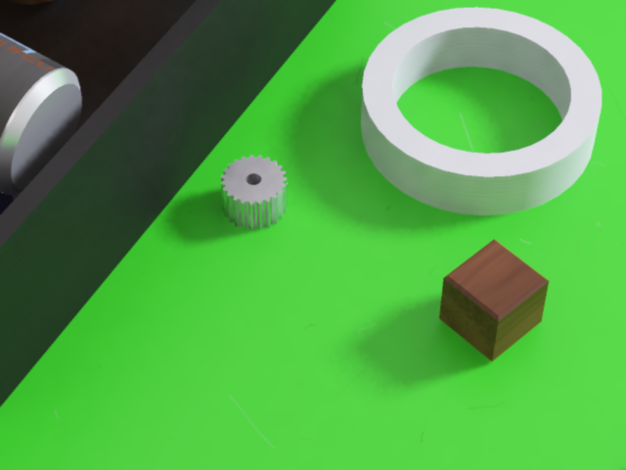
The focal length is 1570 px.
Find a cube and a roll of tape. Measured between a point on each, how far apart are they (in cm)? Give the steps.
Cube: pixel (493, 300), depth ≈ 59.0 cm
Roll of tape: pixel (477, 172), depth ≈ 63.7 cm
Difference across the image ≈ 5.0 cm
Depth difference = 63.7 - 59.0 = 4.7 cm
Distance = sqrt(difference across the image^2 + depth difference^2) = sqrt(5.0^2 + 4.7^2) = 6.9 cm
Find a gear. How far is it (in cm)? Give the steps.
Pixel: (253, 192)
Edge pixels: (252, 155), (255, 227)
Size in the image = sqrt((255 - 252)^2 + (227 - 155)^2) = 72 px
Real size ≈ 3.0 cm
Distance = focal length * real size / size in the image = 1570 * 3.0 / 72 = 65.4 cm
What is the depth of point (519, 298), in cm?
59.0
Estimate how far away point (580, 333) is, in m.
0.615
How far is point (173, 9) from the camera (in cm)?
73.1
